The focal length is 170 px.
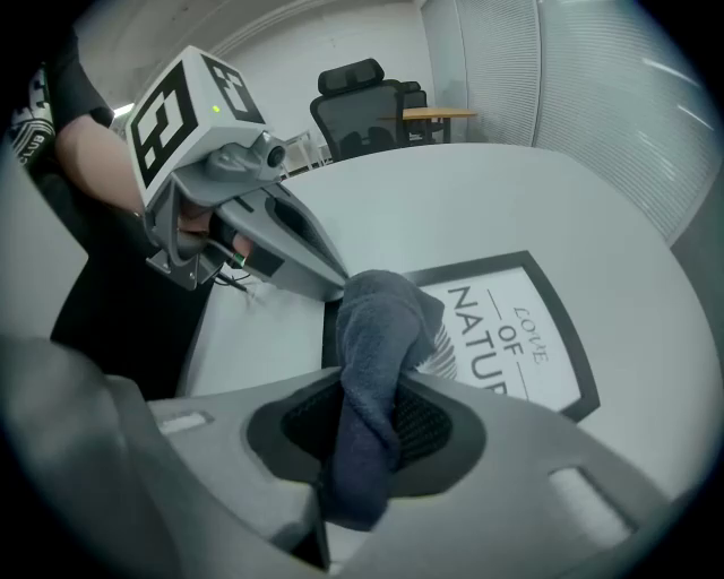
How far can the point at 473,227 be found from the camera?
17.6 centimetres

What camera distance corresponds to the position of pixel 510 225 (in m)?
0.165

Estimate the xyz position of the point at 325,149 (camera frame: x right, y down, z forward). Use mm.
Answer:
(-673, -2306, 2454)

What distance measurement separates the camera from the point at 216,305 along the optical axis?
0.709 feet

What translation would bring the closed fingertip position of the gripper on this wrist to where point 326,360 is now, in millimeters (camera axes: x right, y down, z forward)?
(-25, 9, 26)

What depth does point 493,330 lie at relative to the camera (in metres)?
0.112

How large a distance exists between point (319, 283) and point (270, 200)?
70mm

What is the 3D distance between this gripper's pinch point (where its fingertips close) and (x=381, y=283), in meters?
0.058

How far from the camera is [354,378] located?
0.278 ft

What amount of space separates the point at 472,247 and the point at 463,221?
4.6cm

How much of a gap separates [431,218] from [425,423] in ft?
0.682

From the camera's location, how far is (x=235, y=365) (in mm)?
152

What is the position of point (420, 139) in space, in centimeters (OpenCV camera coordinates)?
(84.4, -220.5, 208.2)

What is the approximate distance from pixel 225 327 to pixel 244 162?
20.0cm

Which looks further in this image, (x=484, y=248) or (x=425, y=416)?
(x=484, y=248)

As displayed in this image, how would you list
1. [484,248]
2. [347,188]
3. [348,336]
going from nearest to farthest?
[348,336] < [484,248] < [347,188]

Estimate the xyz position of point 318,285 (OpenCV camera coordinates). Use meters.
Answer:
(-0.034, 0.001, 0.124)

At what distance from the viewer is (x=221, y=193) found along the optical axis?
0.075 m

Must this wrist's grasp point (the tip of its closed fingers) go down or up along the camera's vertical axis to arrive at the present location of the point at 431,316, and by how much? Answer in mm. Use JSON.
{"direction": "up", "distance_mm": 30}

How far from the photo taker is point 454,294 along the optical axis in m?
0.136

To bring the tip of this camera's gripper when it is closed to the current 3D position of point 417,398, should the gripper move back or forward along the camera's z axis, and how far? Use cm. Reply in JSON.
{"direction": "back", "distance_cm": 3.7}

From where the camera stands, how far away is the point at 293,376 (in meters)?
0.133

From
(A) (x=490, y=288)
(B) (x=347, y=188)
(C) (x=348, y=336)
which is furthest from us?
(B) (x=347, y=188)

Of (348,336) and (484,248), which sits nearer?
(348,336)

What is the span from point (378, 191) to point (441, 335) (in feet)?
0.806

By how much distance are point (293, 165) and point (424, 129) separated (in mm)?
2500

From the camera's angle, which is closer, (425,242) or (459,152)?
(425,242)
